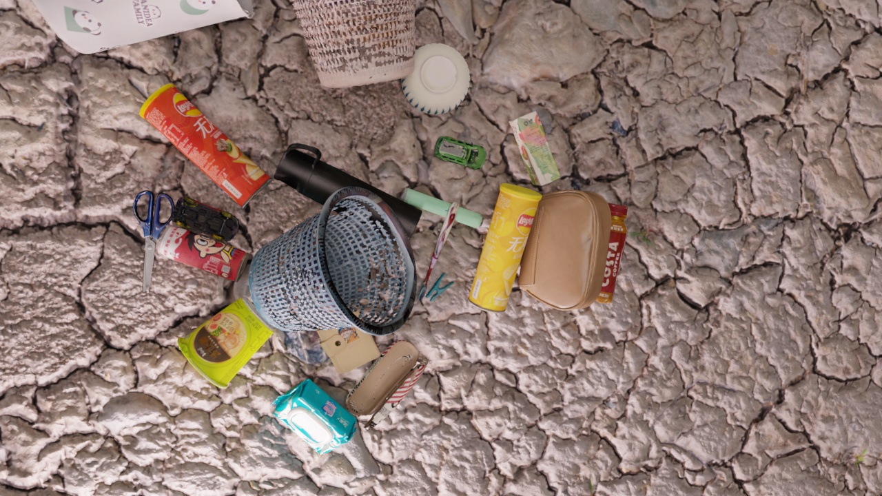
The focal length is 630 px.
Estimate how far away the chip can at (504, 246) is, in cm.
107.3
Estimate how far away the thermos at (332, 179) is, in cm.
104.1
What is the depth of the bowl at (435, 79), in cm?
104.7
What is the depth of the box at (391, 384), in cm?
109.8
